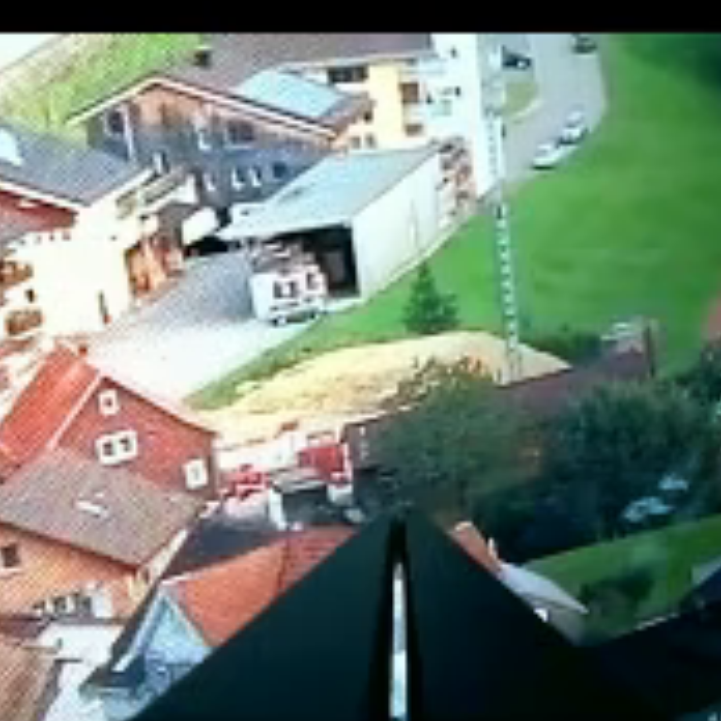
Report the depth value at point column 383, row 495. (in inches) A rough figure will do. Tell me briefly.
Estimated at 12 inches.
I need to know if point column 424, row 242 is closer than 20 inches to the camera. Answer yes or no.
Yes.
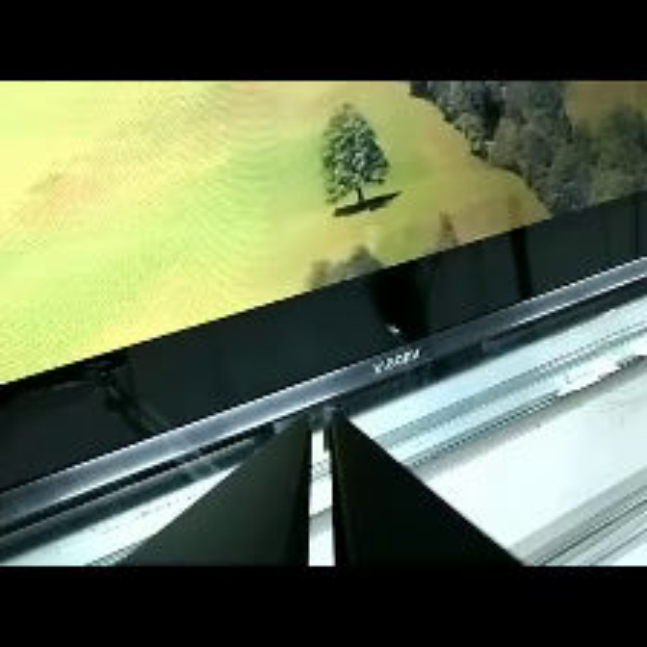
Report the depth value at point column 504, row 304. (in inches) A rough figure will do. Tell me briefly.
Estimated at 16 inches.
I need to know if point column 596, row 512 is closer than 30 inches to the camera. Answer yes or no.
Yes.
